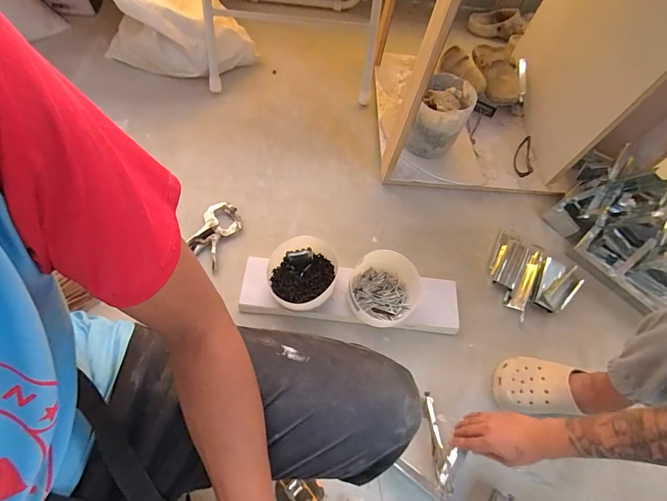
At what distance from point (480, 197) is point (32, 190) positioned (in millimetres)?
962

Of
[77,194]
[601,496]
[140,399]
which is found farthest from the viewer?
[601,496]

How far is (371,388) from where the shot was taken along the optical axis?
39.5 cm

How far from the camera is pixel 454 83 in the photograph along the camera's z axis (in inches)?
35.35

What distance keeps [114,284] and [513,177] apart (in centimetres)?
100.7

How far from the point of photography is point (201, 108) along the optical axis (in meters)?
1.01

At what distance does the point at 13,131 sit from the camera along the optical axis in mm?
167

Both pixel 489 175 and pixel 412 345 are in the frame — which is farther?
pixel 489 175

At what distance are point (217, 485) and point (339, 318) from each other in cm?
45.3

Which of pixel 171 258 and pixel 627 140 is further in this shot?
pixel 627 140

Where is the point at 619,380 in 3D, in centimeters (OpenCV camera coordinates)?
(48.2, 21.9, 58.0)

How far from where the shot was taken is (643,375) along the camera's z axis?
1.734 feet

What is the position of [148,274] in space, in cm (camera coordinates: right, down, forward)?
(-14.1, 1.9, 26.3)

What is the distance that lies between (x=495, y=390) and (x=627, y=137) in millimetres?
713

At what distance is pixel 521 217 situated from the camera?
92.3 cm

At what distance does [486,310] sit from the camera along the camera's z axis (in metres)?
0.81

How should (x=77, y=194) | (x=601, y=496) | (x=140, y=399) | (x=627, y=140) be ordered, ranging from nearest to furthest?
(x=77, y=194), (x=140, y=399), (x=601, y=496), (x=627, y=140)

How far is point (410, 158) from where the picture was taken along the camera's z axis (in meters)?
0.96

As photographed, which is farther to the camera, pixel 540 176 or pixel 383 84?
pixel 383 84

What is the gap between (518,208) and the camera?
93.8 cm

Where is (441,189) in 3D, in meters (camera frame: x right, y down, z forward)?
(0.295, -0.167, 0.946)

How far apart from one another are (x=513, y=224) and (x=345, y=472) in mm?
763

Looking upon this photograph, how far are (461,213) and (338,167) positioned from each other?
0.36 metres
